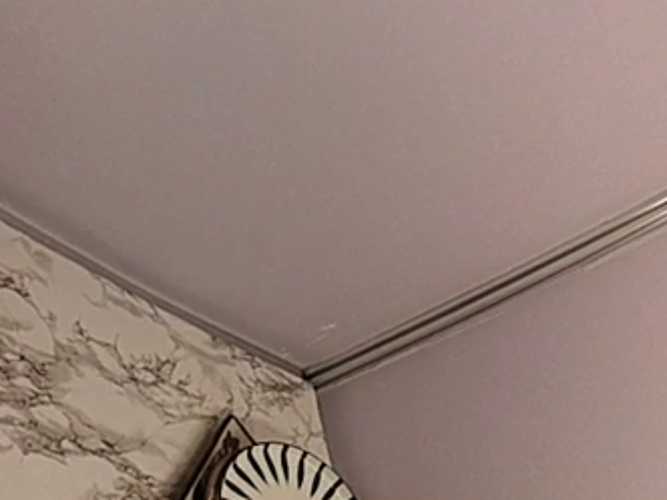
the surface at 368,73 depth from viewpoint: 595mm
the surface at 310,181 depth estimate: 699mm
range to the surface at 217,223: 724mm
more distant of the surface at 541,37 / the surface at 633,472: the surface at 633,472
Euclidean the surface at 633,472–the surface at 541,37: 549mm
